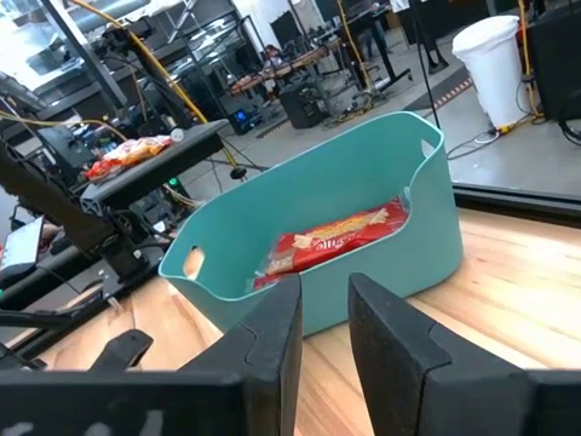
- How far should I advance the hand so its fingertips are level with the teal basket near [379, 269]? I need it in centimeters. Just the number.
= 20
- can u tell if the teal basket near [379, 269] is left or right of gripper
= right
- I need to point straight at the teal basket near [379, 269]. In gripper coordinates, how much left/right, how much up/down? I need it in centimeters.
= right: 6, down: 10
